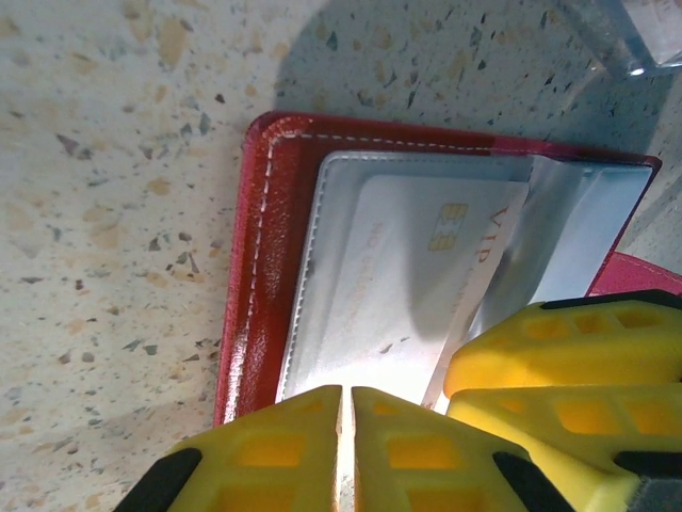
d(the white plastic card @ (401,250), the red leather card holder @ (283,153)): 3.5 cm
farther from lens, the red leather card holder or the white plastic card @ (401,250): the white plastic card
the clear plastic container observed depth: 9.7 cm
